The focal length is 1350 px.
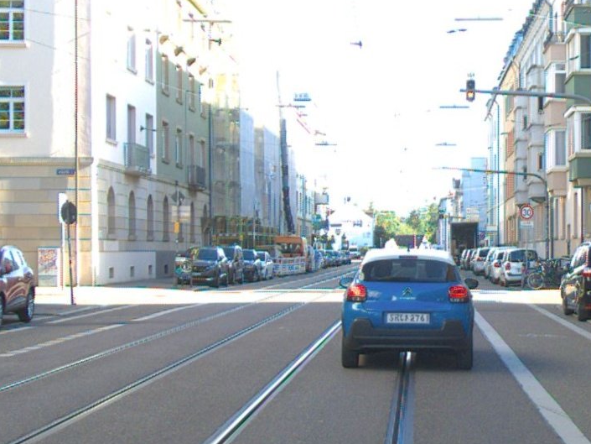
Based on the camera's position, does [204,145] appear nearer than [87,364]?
No

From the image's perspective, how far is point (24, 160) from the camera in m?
53.2

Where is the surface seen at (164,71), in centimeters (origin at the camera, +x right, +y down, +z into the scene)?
(-642, -708, 6858)

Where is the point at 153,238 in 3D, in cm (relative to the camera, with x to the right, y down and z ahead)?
(-651, 75, 6392)

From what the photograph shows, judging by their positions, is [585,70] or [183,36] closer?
[585,70]

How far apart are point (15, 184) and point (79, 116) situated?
345cm

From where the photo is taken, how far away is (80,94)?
53.1 m

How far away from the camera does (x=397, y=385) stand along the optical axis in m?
14.9

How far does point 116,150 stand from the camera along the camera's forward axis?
5660cm

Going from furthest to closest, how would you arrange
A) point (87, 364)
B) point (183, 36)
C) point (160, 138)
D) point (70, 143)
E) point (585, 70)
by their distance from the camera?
point (183, 36), point (160, 138), point (585, 70), point (70, 143), point (87, 364)

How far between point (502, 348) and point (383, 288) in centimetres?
455

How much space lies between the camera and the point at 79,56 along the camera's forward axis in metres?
53.1

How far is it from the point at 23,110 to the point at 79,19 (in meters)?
3.97

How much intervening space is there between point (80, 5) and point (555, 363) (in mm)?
38077

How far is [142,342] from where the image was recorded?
22.4m

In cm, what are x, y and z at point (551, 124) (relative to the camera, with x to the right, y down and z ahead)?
(1306, -478, 6841)

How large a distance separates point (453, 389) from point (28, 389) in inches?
184

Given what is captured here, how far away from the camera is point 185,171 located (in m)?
73.1

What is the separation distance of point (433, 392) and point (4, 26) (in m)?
47.3

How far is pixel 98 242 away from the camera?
2099 inches

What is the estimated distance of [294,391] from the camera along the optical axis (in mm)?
14398

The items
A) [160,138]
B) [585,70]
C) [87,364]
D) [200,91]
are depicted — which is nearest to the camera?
[87,364]

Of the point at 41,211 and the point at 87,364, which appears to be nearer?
the point at 87,364
